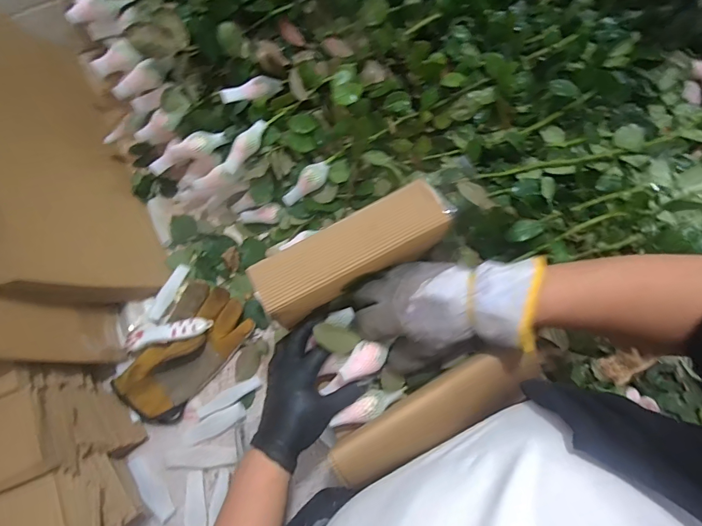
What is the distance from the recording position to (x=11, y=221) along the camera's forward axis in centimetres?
53.1

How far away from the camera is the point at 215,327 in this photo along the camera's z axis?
1.844ft

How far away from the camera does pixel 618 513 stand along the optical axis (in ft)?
0.609

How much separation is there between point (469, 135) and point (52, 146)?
67.5cm

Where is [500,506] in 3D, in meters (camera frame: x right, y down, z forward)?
(0.079, 0.128, 0.209)

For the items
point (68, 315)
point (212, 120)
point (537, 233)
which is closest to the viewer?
point (537, 233)

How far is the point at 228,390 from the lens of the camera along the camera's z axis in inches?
21.90

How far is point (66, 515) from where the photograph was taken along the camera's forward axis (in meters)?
0.392

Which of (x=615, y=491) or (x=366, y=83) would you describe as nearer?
(x=615, y=491)

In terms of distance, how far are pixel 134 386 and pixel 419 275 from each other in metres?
0.406

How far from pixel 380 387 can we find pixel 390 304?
4.01 inches

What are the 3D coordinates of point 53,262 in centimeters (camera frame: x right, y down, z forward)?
(-42.2, -0.1, 56.5)

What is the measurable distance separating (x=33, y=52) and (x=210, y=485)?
0.732 m

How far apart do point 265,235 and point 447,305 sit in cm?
35.5

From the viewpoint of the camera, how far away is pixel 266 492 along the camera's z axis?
0.352 m

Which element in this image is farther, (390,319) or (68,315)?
(68,315)

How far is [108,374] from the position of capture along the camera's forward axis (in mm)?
578

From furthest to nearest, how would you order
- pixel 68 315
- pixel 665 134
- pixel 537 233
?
1. pixel 665 134
2. pixel 68 315
3. pixel 537 233

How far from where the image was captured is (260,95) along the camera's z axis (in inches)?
22.51

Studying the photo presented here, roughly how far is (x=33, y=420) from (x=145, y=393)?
5.10 inches

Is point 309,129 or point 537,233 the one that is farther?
point 309,129

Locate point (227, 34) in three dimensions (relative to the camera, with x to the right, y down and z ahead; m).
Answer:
(-0.162, -0.299, 0.521)

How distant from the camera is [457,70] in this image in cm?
62.6
